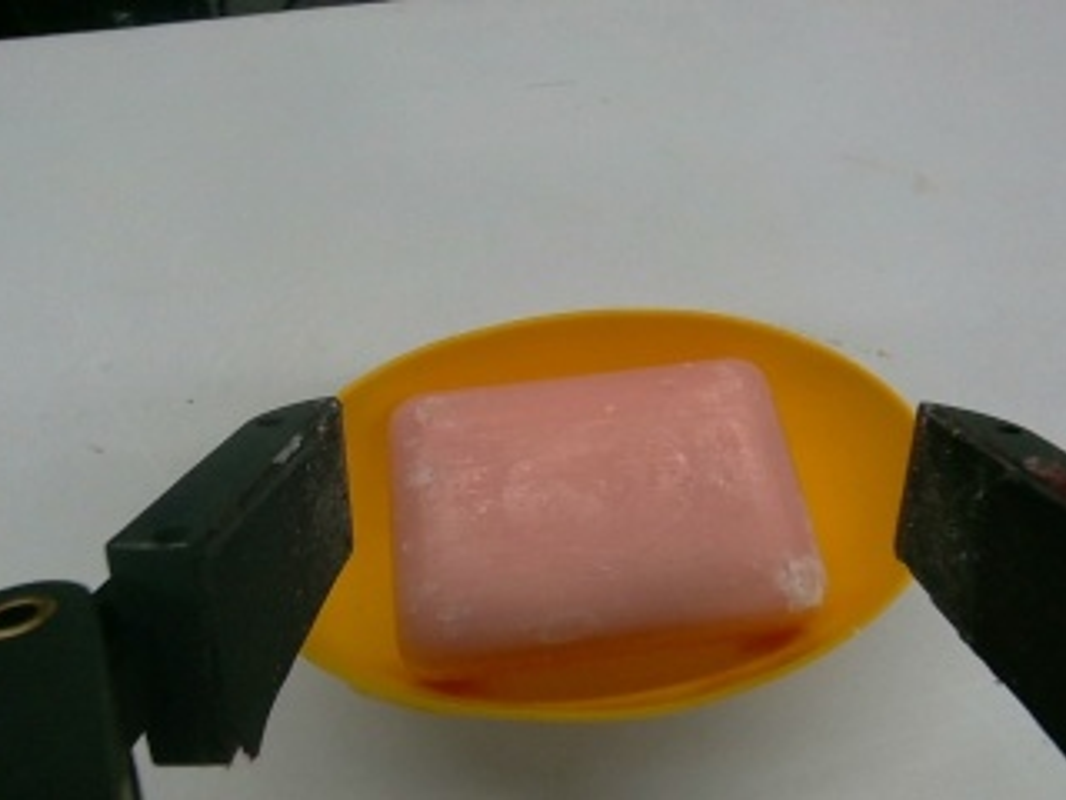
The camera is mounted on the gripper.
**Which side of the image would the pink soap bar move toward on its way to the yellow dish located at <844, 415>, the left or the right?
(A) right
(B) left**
(A)

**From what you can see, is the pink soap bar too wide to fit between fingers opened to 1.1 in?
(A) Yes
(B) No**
(A)

